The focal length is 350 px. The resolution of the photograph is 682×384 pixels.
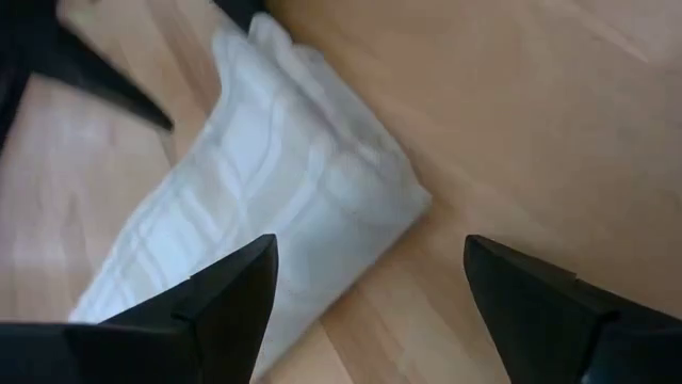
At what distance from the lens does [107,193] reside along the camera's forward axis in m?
0.296

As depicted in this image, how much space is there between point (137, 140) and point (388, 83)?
0.733 ft

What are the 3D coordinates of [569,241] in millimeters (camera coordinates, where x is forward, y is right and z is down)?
(101, 67, 13)

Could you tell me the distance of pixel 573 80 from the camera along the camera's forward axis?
4.13 inches

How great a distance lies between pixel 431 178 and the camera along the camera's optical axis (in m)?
0.128

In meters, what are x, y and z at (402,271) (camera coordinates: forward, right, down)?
(0.130, 0.022, 0.028)

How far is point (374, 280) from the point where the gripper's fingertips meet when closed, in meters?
0.031

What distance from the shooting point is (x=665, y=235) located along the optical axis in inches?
3.52

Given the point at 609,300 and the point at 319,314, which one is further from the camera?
the point at 319,314

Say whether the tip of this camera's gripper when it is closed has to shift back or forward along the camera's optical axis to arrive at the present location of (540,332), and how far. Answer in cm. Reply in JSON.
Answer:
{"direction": "back", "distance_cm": 3.3}

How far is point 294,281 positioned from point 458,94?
0.097 m

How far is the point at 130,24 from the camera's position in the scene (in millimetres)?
311

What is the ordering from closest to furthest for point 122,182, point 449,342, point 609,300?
1. point 609,300
2. point 449,342
3. point 122,182

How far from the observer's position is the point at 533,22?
11.3 cm

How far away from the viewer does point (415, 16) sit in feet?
0.458

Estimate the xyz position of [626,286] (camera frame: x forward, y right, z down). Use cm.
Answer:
(9.3, 7.7, 2.4)

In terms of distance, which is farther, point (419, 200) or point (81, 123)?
point (81, 123)

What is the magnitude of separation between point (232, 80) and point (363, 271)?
0.123m

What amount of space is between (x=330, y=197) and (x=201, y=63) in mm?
159

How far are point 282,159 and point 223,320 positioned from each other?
0.308 ft

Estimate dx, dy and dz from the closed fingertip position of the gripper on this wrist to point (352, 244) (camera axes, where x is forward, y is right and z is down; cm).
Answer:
(2.5, -0.7, 0.0)

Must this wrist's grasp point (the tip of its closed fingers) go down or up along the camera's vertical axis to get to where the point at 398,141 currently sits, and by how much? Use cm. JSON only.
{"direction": "up", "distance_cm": 4.1}

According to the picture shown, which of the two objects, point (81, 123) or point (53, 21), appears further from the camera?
point (81, 123)

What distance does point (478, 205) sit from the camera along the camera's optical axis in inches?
4.61

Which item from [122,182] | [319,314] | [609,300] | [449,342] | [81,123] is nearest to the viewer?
[609,300]

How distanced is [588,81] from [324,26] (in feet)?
0.382

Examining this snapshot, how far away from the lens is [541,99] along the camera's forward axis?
109 millimetres
